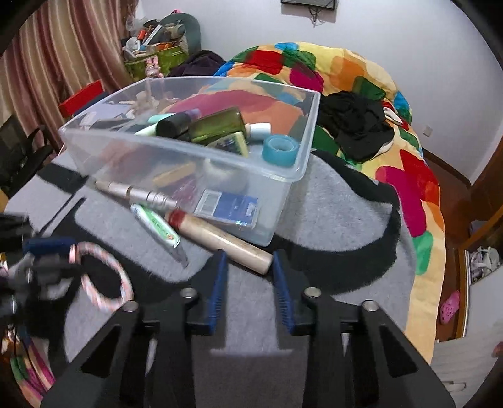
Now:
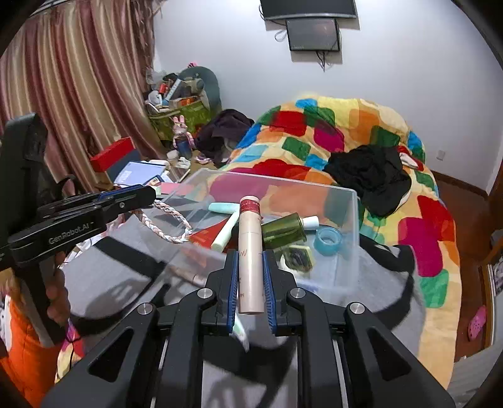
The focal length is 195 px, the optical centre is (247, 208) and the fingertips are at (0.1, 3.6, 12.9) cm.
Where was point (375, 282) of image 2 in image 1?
[346, 209]
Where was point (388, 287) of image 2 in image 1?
[365, 222]
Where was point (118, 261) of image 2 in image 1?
[50, 183]
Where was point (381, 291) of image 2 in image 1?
[355, 224]
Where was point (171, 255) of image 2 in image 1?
[96, 168]
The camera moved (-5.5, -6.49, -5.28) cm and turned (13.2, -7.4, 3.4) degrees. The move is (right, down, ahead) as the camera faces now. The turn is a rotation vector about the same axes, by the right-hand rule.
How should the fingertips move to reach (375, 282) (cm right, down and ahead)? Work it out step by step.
Match in image 1: (346, 209)
Lens distortion: too large to triangulate
Depth ≈ 19.5 cm
Right of the camera ≈ 16.3 cm
Down from the camera ≈ 9.4 cm
Offset = (right, down, depth) - fingertips = (16.3, 9.4, 19.5) - (0.1, 3.6, 12.9) = (16.2, 5.8, 6.6) cm
If I closed now, would that point be between the fingertips? no
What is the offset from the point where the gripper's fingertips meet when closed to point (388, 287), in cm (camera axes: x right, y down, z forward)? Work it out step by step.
Match in image 1: (365, 222)
Lens distortion: too large to triangulate
Depth ≈ 18.4 cm
Right of the camera ≈ 18.0 cm
Down from the camera ≈ 10.1 cm
Offset = (right, down, depth) - fingertips = (18.0, 10.1, 18.4) - (0.1, 3.6, 12.9) = (17.9, 6.5, 5.5) cm
If I closed now, would that point be between the fingertips? no
